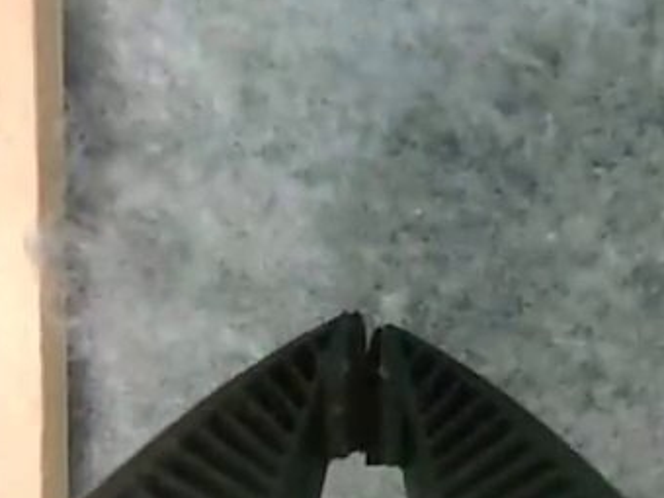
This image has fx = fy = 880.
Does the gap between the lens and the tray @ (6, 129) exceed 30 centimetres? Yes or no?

no

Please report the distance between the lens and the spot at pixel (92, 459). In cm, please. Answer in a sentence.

It's 13.6 centimetres away.

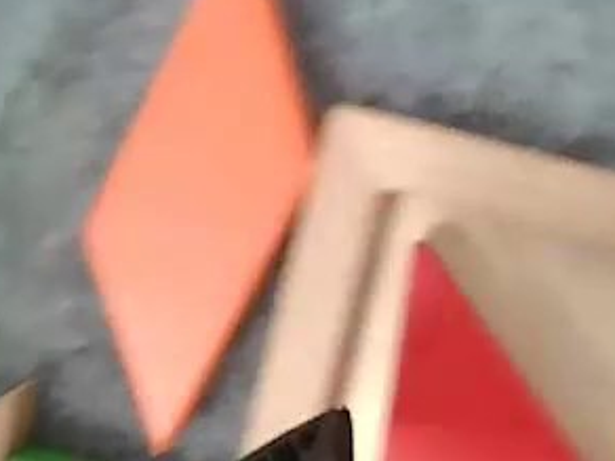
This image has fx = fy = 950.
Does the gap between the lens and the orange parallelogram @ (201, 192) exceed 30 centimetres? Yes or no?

no

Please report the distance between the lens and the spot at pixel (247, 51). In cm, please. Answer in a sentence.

It's 13.5 centimetres away.

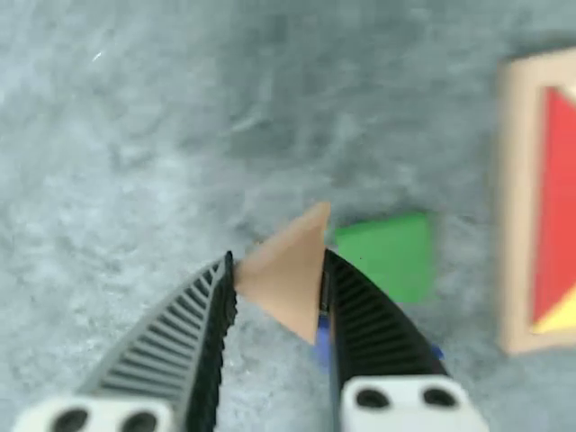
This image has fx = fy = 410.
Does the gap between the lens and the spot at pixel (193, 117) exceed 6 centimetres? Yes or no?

yes

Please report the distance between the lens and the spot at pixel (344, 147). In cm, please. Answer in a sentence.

It's 14.8 centimetres away.

